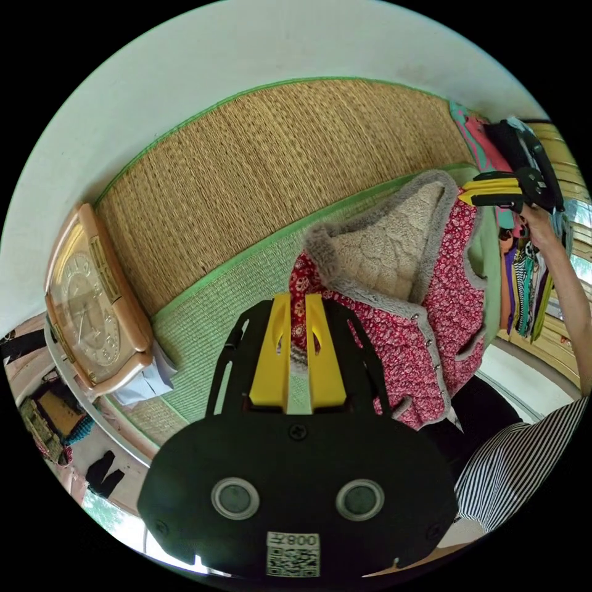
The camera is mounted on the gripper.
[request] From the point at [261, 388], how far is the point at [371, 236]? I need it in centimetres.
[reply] About 19.8 centimetres apart.
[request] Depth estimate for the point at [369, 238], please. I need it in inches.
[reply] 7.5 inches from the camera.
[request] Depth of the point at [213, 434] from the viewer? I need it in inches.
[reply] Looks like 1.7 inches.
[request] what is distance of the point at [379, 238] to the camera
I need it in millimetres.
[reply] Approximately 191 millimetres.
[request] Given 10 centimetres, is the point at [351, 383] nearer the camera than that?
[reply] yes
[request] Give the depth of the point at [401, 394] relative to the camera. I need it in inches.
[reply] Roughly 10.0 inches from the viewpoint.
